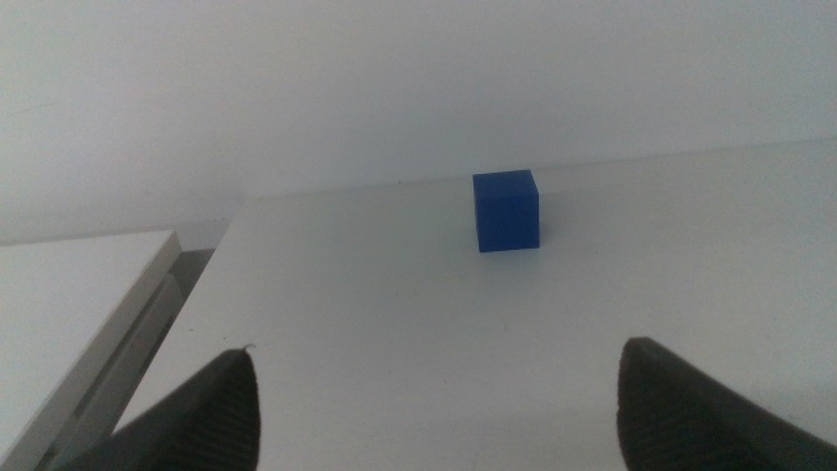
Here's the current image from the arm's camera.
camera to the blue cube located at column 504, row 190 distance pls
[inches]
In camera coordinates, the blue cube located at column 504, row 190 has a depth of 19 in.
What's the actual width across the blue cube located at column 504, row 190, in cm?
The real-world width of the blue cube located at column 504, row 190 is close to 5 cm.
